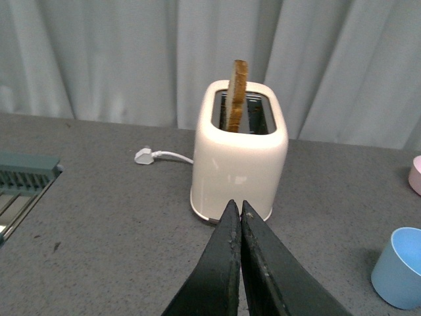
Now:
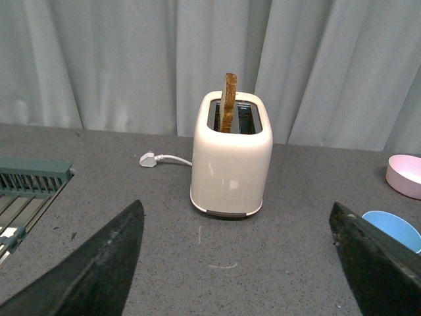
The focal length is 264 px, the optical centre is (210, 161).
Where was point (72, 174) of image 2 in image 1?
[60, 171]
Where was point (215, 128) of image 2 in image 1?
[220, 125]
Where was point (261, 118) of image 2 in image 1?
[274, 114]
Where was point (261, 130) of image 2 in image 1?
[274, 128]
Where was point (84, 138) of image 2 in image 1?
[75, 130]
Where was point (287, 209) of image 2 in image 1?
[300, 216]
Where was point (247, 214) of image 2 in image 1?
hidden
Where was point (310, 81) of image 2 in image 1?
[328, 70]
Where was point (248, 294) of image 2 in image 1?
out of view
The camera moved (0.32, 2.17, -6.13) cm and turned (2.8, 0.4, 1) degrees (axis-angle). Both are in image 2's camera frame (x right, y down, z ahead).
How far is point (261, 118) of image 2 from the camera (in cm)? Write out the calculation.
Match in image 1: (274, 114)
Lens distortion: small
Corrected for the turn = (274, 114) rotated by (-2.8, -0.4, -1) degrees = (271, 126)
Parallax in x = 271 - 261 = 10 px
Pixels from centre = 271 - 210 = 61 px
Depth = (focal length * move right - pixels from centre * move ahead) / parallax = (264 * 0.32 - 61 * (-6.13)) / 10 = (84.48 - (-373.93)) / 10 = 458.41 / 10 = 45.8 cm
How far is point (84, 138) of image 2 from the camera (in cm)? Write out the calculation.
Match in image 1: (75, 130)
Lens distortion: small
Corrected for the turn = (75, 130) rotated by (-2.8, -0.4, -1) degrees = (73, 145)
Parallax in x = 73 - 84 = -11 px
Pixels from centre = 73 - 210 = -137 px
Depth = (focal length * move right - pixels from centre * move ahead) / parallax = (264 * 0.32 - (-137) * (-6.13)) / (-11) = (84.48 - 839.81) / (-11) = -755.33 / (-11) = 68.7 cm
